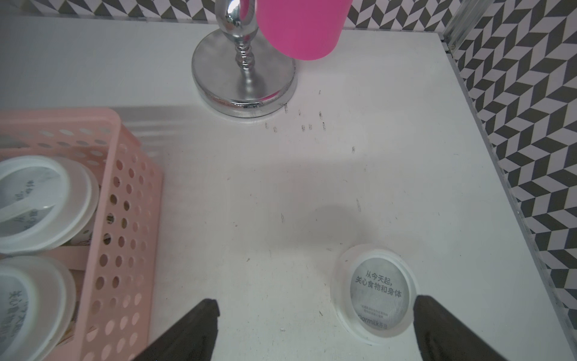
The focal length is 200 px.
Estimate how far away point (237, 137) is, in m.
0.28
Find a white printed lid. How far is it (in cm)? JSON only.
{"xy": [373, 285], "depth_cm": 17.2}
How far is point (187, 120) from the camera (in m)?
0.28
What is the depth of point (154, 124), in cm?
26.7
